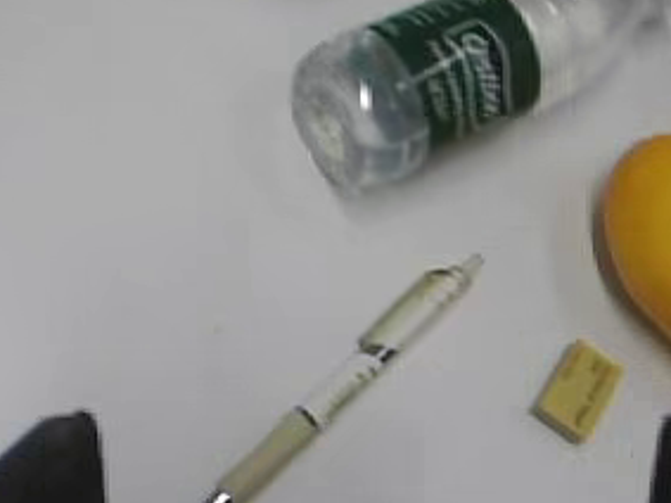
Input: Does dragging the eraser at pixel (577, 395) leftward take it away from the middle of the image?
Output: no
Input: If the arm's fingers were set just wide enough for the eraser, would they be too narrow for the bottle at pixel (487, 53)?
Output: yes
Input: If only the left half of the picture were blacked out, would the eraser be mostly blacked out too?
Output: no
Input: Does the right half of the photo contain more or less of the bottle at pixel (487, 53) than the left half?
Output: more
